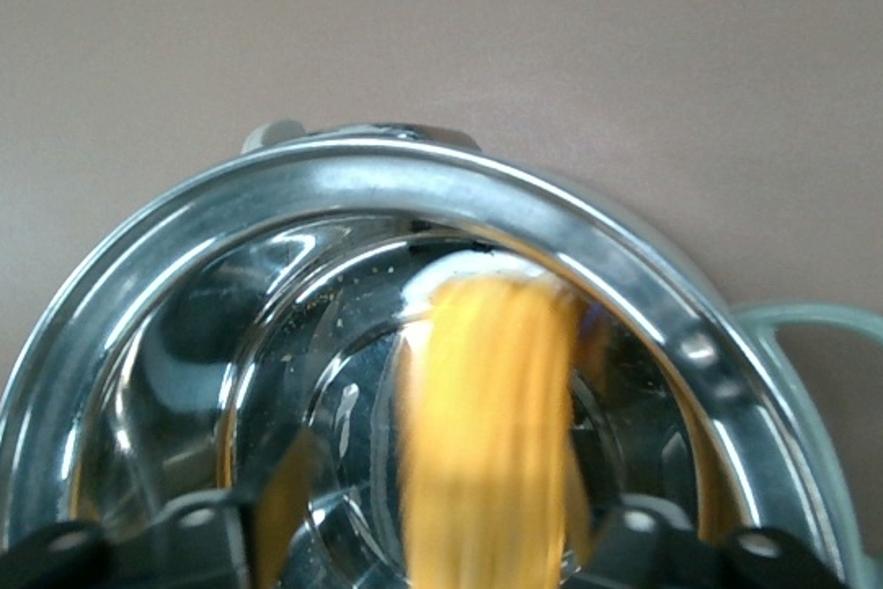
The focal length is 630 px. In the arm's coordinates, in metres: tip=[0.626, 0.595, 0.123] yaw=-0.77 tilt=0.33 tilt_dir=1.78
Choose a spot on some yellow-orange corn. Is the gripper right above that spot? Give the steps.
Yellow-orange corn: at (487, 439)
Where the gripper would land: (444, 454)
Gap right in the picture ≈ 0.011 m
Gap up in the picture ≈ 0.004 m
Picture right, in the arm's axes = (cos(yaw), sin(yaw)) = (cos(-0.77), sin(-0.77)) = (0.718, -0.696)
Picture up, in the arm's axes = (-sin(yaw), cos(yaw)) = (0.696, 0.718)
Move = gap right × picture right + gap up × picture up = 0.011 × (0.718, -0.696) + 0.004 × (0.696, 0.718) = (0.011, -0.005) m
New position = tip + move = (0.626, 0.595) + (0.011, -0.005) = (0.637, 0.590) m
Length of the move = √(0.011² + (-0.005)²) = 0.012 m
Lined up (within 0.02 m)? 0.012 < 0.02, so yes
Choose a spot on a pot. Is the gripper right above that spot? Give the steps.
Pot: at (448, 168)
Where the gripper would land: (444, 454)
Gap right in the picture ≈ 0.007 m
Gap up in the picture ≈ 0.073 m
Picture right, in the arm's axes = (cos(yaw), sin(yaw)) = (cos(-0.77), sin(-0.77)) = (0.718, -0.696)
Picture up, in the arm's axes = (-sin(yaw), cos(yaw)) = (0.696, 0.718)
Move = gap right × picture right + gap up × picture up = 0.007 × (0.718, -0.696) + 0.073 × (0.696, 0.718) = (0.056, 0.048) m
New position = tip + move = (0.626, 0.595) + (0.056, 0.048) = (0.682, 0.643) m
Length of the move = √(0.056² + 0.048²) = 0.074 m
Lined up (within 0.02 m)? 0.074 ≥ 0.02, so no
